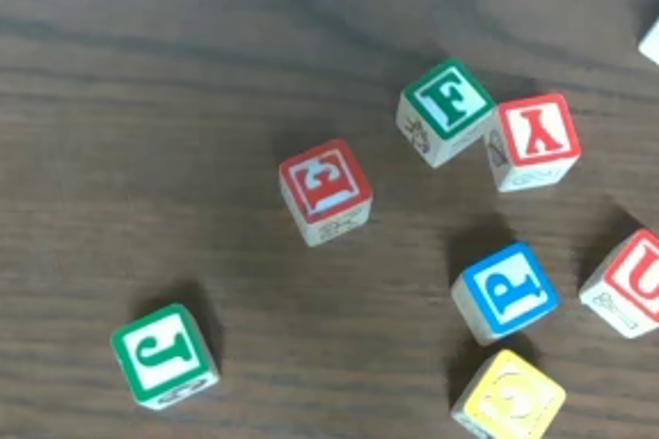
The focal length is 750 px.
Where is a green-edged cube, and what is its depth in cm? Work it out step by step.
Location: (170, 369)
Endpoints: (146, 318), (183, 399)
Apparent span = sqrt((183 - 146)**2 + (399 - 318)**2) = 89 px
Actual span ~ 3.5 cm
Distance = focal length * actual span / apparent span = 750 * 3.5 / 89 = 29.5 cm
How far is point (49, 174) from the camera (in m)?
0.333
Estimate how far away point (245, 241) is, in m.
0.328
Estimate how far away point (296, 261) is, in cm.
32.7
